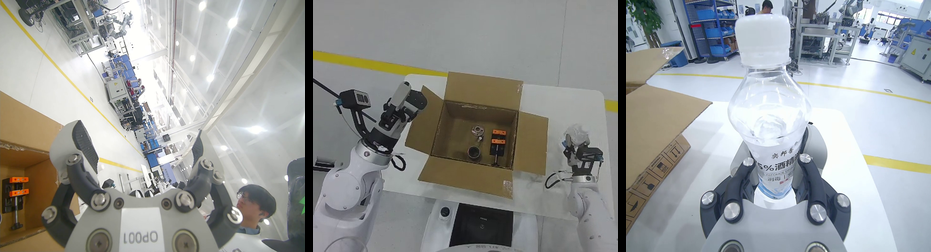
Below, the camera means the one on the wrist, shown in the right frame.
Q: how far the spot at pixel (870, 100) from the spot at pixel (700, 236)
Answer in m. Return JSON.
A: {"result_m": 2.19}
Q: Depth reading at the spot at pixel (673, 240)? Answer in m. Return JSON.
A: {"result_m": 0.17}
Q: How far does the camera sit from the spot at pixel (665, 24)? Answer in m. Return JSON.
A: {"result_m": 2.37}
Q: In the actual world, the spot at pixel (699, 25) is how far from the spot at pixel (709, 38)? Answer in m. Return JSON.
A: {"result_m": 0.32}
